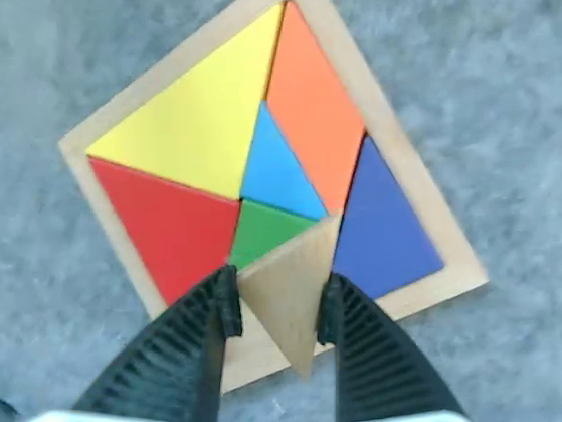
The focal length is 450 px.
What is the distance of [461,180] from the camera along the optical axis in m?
0.143

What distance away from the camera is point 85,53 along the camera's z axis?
0.619 feet

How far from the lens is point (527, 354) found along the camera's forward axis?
0.144 m

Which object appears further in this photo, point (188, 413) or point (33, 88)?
point (33, 88)

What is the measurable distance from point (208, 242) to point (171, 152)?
0.036m

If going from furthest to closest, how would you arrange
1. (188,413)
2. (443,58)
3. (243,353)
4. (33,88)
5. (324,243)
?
1. (33,88)
2. (243,353)
3. (443,58)
4. (324,243)
5. (188,413)

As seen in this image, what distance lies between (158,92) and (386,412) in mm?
135

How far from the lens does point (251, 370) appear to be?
17.2cm

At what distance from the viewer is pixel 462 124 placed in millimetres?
141

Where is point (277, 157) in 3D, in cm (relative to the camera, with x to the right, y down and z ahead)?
(-0.1, -1.8, 15.5)

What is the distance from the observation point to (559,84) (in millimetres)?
130

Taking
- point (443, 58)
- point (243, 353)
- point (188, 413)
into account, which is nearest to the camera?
point (188, 413)

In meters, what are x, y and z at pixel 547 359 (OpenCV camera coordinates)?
(0.085, 0.047, 0.142)

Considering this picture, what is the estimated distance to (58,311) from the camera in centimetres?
21.3

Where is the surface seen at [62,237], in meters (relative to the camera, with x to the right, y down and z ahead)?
(-0.097, 0.011, 0.206)

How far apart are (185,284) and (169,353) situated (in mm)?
84

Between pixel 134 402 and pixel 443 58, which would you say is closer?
pixel 134 402

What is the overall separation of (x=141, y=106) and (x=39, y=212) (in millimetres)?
78

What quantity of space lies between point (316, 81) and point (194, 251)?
0.250ft

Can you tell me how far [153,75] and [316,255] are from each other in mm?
99

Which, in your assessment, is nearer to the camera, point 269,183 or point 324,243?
point 324,243

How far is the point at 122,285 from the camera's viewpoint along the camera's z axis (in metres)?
0.198

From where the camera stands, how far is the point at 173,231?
6.84 inches
